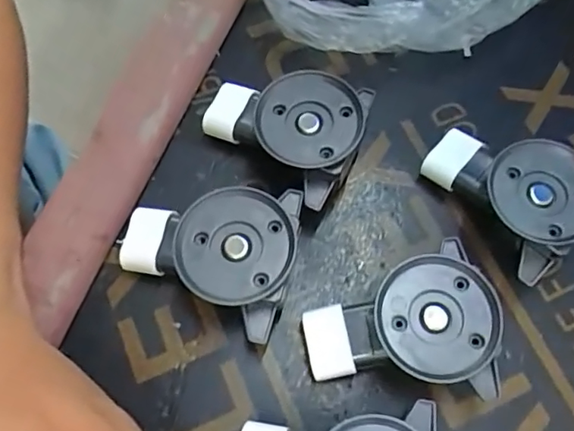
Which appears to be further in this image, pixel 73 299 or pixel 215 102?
pixel 215 102

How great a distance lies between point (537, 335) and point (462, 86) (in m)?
0.117

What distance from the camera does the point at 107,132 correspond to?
0.229 metres

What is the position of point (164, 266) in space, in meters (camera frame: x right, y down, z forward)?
(-0.046, 0.019, 0.203)

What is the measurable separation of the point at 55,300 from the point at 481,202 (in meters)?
0.169

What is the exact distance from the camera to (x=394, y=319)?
0.599ft

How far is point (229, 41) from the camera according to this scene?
0.259 m

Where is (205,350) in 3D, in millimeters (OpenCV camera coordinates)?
(-31, 51, 202)

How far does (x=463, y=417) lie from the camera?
195mm

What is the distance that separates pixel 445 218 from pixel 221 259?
0.097m

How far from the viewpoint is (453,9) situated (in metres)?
0.225

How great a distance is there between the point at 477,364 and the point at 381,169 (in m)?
0.093

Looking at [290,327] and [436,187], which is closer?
[290,327]

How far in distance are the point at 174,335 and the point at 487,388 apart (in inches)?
4.54

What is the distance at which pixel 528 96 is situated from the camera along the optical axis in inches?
9.76

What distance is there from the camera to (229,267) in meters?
0.189

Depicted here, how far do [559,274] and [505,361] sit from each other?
0.143 feet

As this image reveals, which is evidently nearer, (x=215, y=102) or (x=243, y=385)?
(x=243, y=385)

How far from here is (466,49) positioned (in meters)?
0.245

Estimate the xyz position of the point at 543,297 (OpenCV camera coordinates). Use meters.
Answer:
(0.103, 0.033, 0.211)

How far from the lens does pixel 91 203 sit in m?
0.216
